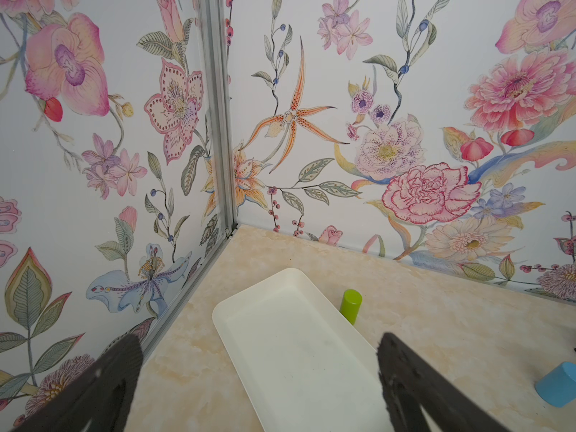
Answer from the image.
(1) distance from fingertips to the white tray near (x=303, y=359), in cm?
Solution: Roughly 33.9cm.
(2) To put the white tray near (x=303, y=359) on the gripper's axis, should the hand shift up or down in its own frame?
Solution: To aim directly at the white tray near (x=303, y=359), the end effector must shift, in its own frame, down.
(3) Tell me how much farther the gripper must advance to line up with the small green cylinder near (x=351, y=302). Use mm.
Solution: Still 229mm.
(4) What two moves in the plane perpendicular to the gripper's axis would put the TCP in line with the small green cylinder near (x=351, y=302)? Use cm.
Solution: Aligning the claw with the small green cylinder near (x=351, y=302) in the gripper frame takes 15.0cm to the right and 21.8cm down.
